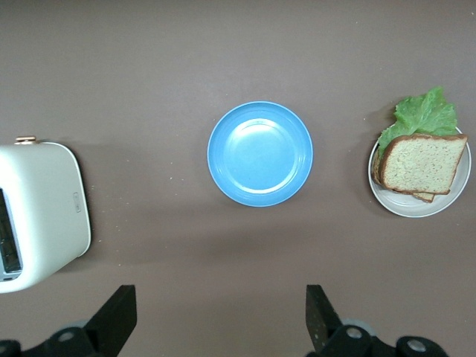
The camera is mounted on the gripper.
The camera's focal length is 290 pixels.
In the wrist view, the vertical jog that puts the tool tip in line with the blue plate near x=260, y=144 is 98 mm up.
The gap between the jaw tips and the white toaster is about 403 mm.
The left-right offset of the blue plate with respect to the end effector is 49 mm to the right.
